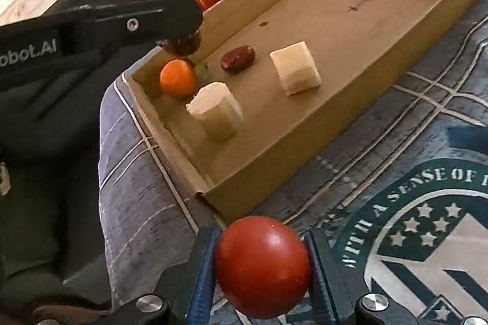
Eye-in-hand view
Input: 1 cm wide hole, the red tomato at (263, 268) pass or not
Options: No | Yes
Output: No
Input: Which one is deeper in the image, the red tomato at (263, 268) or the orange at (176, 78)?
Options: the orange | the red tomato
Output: the orange
